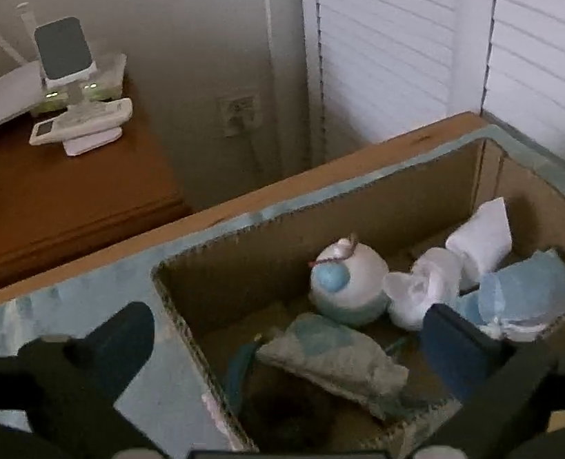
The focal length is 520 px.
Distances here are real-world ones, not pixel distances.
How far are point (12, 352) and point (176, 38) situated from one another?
662mm

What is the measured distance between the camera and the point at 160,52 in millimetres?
828

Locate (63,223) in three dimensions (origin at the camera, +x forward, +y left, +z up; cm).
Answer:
(49.1, 22.1, 0.3)

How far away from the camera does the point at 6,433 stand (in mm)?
62

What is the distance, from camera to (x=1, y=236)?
48.1cm

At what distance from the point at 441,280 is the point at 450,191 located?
8.4 cm

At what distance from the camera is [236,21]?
0.857 m

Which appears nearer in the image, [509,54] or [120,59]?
[509,54]

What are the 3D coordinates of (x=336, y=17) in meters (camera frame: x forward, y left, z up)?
(0.776, -0.086, 0.339)

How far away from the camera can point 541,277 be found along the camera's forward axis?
255 mm

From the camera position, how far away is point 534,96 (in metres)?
0.427

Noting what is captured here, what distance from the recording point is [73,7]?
71.1 cm

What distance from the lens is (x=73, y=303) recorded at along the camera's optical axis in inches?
13.08

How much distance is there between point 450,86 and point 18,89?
0.578m

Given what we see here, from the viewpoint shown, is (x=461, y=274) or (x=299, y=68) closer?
(x=461, y=274)

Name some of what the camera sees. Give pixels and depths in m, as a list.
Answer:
- open cardboard box (332,207): 0.289 m
- round white-and-blue plush (347,284): 0.270 m
- dark brown scrunchie (288,405): 0.257 m
- wooden nightstand (19,202): 0.522 m
- blue mask (530,288): 0.248 m
- patterned pouch (330,353): 0.254 m

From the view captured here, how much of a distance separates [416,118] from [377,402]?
52.0 cm

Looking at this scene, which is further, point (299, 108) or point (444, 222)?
point (299, 108)
